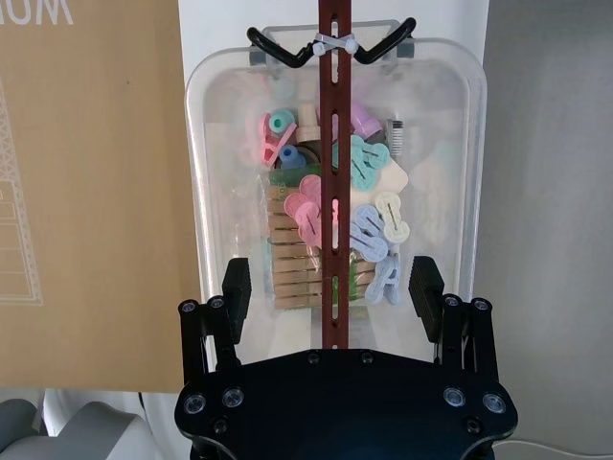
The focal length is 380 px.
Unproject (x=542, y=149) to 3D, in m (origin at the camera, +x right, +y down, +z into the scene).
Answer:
(0.609, -0.208, 0.953)

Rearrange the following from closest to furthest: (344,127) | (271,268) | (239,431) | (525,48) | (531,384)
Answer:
(239,431) → (344,127) → (271,268) → (525,48) → (531,384)

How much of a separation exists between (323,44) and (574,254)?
3.594 feet

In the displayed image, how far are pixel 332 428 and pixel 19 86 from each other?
0.526 metres

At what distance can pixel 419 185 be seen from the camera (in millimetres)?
397

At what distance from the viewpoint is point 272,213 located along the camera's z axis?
1.256 ft

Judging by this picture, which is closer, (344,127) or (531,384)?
(344,127)

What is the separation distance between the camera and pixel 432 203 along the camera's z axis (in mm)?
401

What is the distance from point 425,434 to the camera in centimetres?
9.9

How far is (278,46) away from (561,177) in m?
1.011

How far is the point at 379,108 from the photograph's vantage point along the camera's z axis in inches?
14.95

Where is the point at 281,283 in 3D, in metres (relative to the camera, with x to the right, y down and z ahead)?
(-0.024, 0.055, 0.392)

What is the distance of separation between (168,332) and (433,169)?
1.296 ft

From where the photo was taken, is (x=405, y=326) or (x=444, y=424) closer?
(x=444, y=424)

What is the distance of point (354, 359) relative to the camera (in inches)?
4.79

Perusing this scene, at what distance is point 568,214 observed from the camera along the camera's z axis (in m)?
0.990

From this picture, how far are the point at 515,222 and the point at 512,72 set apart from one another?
38.2 cm

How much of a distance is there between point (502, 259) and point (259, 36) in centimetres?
100.8

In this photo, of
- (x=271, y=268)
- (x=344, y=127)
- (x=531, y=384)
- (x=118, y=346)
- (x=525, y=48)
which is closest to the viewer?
(x=344, y=127)

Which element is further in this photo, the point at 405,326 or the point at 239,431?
the point at 405,326

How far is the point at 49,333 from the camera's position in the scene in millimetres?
516

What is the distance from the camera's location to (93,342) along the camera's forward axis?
0.516m

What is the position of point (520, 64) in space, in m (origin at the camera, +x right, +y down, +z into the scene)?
(0.523, -0.401, 0.901)
